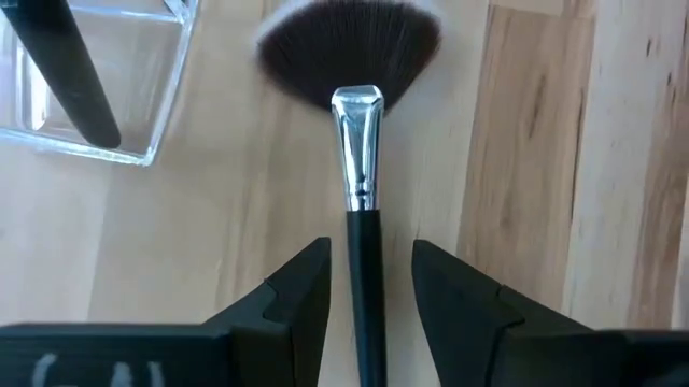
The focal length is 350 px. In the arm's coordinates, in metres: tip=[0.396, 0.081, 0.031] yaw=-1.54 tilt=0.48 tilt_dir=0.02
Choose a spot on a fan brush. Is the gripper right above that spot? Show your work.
Fan brush: at (359, 161)
Spot straight below the gripper: (376, 255)
Gap right in the picture ≈ -0.005 m
Gap up in the picture ≈ 0.033 m
Picture right, in the arm's axes = (cos(yaw), sin(yaw)) = (cos(-1.54), sin(-1.54)) = (0.031, -1.000)
Picture up, in the arm's axes = (-sin(yaw), cos(yaw)) = (1.000, 0.031)
Move = gap right × picture right + gap up × picture up = -0.005 × (0.031, -1.000) + 0.033 × (1.000, 0.031) = (0.033, 0.006) m
Goal = tip + move = (0.396, 0.081) + (0.033, 0.006) = (0.429, 0.087) m
Length of the move = √(0.033² + 0.006²) = 0.034 m
Lined up (within 0.02 m)? 0.034 ≥ 0.02, so no
